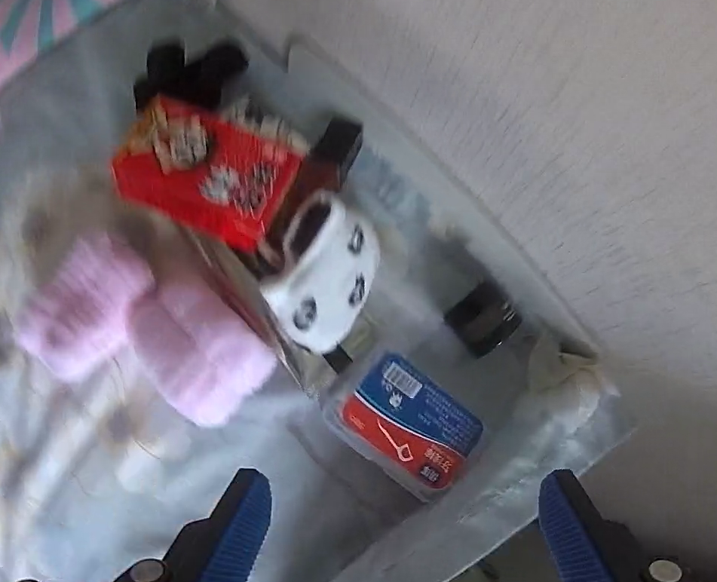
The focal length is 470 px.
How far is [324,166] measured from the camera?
22.8 centimetres

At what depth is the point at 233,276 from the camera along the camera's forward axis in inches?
8.37

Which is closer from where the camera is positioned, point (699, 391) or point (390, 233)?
point (699, 391)

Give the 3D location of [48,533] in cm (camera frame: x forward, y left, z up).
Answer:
(19.3, 18.2, -12.9)

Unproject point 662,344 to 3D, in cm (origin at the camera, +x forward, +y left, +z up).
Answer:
(17.1, -13.3, -2.0)

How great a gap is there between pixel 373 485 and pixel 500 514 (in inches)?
3.09

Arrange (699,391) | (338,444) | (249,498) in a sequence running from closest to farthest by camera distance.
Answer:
(249,498)
(699,391)
(338,444)

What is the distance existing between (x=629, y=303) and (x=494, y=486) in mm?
100

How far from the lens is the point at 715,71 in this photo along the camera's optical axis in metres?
0.091

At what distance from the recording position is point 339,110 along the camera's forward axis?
28.5 centimetres

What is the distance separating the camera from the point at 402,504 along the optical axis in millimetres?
225

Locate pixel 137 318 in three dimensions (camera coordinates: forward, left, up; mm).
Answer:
(202, 105, -10)

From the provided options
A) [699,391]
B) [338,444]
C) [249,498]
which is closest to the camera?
[249,498]

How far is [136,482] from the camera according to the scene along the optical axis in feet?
0.701

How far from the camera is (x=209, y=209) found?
0.197 meters

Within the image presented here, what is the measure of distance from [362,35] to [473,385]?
0.660 ft

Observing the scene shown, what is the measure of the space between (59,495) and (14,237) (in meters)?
0.163

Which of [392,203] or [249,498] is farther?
[392,203]

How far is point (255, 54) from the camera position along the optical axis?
0.295 metres

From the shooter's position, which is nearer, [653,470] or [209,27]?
[653,470]

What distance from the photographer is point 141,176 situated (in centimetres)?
19.3

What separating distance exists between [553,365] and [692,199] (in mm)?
123

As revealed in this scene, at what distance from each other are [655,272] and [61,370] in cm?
28.1
